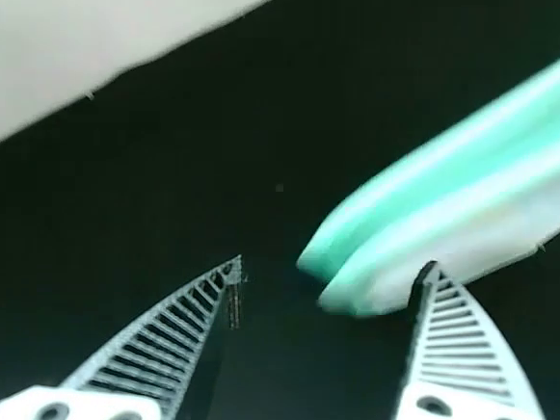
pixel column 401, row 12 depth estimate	15.2 inches
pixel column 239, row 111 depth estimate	15.6 inches
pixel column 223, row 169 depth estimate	15.0 inches
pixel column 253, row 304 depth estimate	12.9 inches
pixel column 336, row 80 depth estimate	14.9 inches
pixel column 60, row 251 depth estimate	15.7 inches
